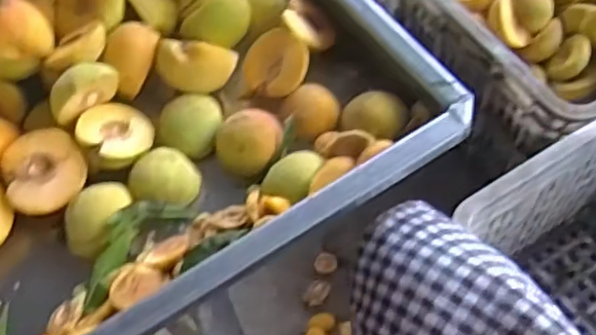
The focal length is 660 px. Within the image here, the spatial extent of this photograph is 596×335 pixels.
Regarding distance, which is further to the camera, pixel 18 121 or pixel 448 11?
pixel 448 11

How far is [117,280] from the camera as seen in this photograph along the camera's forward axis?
1.609 feet

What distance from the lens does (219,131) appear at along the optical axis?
557 millimetres

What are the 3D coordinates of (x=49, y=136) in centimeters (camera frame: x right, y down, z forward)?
(-20.9, -2.6, 54.6)

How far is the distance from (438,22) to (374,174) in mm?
445

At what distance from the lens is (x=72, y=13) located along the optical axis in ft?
1.974

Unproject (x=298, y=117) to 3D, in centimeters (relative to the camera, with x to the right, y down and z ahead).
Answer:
(0.0, -4.3, 55.7)

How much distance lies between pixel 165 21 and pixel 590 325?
0.673m

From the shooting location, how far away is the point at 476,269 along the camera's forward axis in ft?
1.513

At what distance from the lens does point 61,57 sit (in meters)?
0.559

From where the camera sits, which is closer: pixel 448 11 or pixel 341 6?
pixel 341 6

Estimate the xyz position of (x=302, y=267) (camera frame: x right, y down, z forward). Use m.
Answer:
(0.006, 0.143, 0.942)

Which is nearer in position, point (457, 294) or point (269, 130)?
point (457, 294)

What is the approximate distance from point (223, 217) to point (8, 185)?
0.182 metres

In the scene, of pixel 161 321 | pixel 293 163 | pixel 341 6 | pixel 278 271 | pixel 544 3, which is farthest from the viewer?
pixel 278 271

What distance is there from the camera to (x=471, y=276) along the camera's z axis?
0.457 m

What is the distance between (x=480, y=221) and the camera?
0.688 m

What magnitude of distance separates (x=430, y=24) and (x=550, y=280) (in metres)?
0.387

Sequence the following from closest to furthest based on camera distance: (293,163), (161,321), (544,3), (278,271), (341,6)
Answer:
1. (161,321)
2. (293,163)
3. (341,6)
4. (544,3)
5. (278,271)

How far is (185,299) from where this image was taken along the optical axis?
453mm

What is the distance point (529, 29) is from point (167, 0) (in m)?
0.458

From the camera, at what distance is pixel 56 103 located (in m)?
0.540

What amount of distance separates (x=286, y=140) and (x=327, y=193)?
8.8 cm
